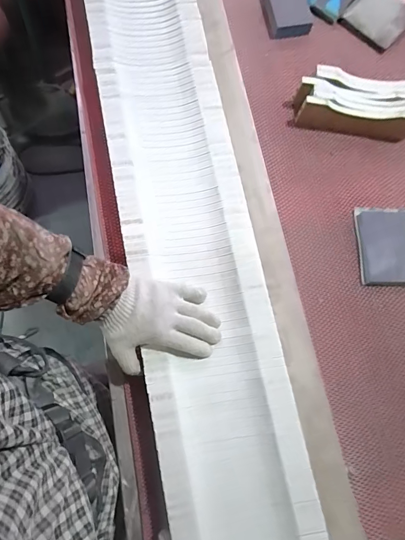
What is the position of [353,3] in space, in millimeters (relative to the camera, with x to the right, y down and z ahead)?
(269, -483, 751)

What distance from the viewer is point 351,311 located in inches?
23.84

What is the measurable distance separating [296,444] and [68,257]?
0.377 metres

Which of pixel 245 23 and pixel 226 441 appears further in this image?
pixel 245 23

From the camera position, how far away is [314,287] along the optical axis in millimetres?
618

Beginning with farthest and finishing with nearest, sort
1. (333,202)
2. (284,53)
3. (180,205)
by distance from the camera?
(284,53)
(333,202)
(180,205)

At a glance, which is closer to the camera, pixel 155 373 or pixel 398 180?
pixel 155 373

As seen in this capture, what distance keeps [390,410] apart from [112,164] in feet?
1.834

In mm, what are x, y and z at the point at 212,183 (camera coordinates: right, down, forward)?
(12, -130, 582)

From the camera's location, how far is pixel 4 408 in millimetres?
258

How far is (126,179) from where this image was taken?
0.559m

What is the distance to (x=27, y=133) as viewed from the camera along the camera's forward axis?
1350 millimetres

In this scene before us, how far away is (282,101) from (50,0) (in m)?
1.035

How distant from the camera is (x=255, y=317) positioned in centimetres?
52.7

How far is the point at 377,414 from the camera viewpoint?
56.3cm

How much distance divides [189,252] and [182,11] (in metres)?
0.426

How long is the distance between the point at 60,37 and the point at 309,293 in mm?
1244

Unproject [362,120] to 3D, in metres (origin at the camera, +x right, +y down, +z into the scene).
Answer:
(0.259, -0.243, 0.662)

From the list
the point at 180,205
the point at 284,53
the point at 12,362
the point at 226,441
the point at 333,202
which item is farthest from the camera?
the point at 284,53

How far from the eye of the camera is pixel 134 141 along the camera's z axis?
580 millimetres

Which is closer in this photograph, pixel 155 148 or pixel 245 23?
pixel 155 148

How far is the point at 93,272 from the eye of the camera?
17.05 inches

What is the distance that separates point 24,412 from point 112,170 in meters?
0.381
